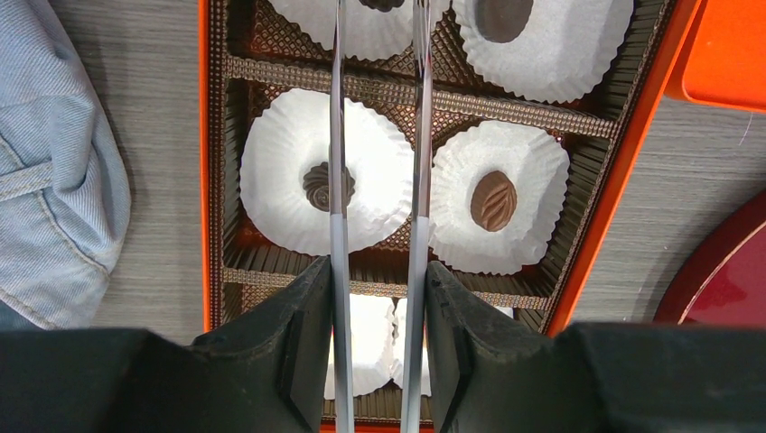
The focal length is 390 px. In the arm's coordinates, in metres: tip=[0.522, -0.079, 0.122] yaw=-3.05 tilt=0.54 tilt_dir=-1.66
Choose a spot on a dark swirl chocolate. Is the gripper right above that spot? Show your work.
Dark swirl chocolate: at (314, 179)
Where the gripper would land: (362, 199)
Gap right in the image ≈ -0.027 m
Gap up in the image ≈ 0.015 m
Image right, in the arm's axes = (cos(yaw), sin(yaw)) = (cos(-3.05), sin(-3.05)) = (-0.996, -0.091)
Image up, in the arm's axes = (-sin(yaw), cos(yaw)) = (0.091, -0.996)
Move = gap right × image right + gap up × image up = -0.027 × (-0.996, -0.091) + 0.015 × (0.091, -0.996) = (0.028, -0.012) m
New position = tip + move = (0.522, -0.079) + (0.028, -0.012) = (0.550, -0.091) m
Length of the move = √(0.028² + (-0.012)²) = 0.030 m
Lined up (within 0.02 m)? 0.030 ≥ 0.02, so no
